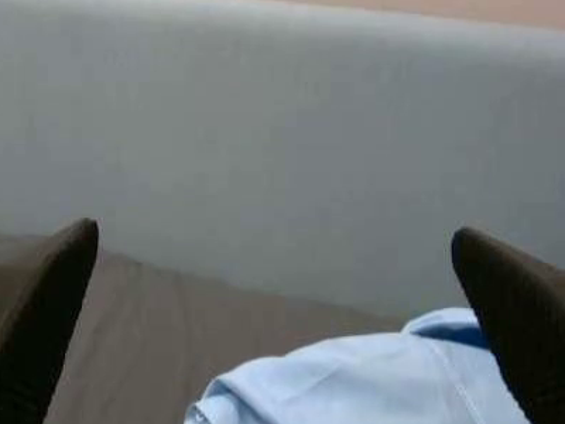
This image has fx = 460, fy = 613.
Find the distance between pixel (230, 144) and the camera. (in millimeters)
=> 800mm.
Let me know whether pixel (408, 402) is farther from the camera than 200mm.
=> Yes.
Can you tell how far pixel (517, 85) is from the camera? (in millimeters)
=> 752mm.
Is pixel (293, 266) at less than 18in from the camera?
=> No.
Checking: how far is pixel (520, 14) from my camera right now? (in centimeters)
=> 85.3cm.
